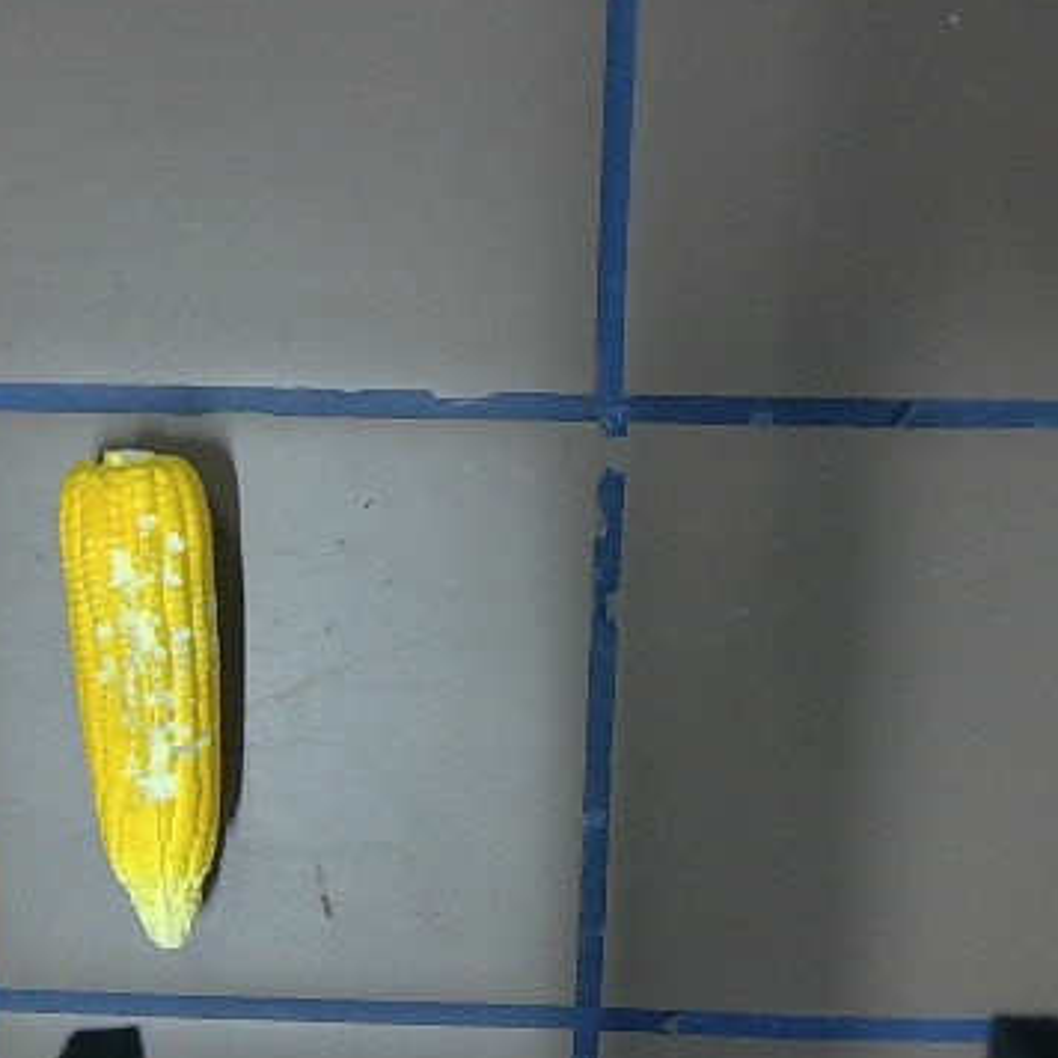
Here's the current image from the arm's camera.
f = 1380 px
the corn near (147,693) est. width: 48 mm
the corn near (147,693) measured length: 183 mm
the corn near (147,693) distance from viewpoint: 464 mm
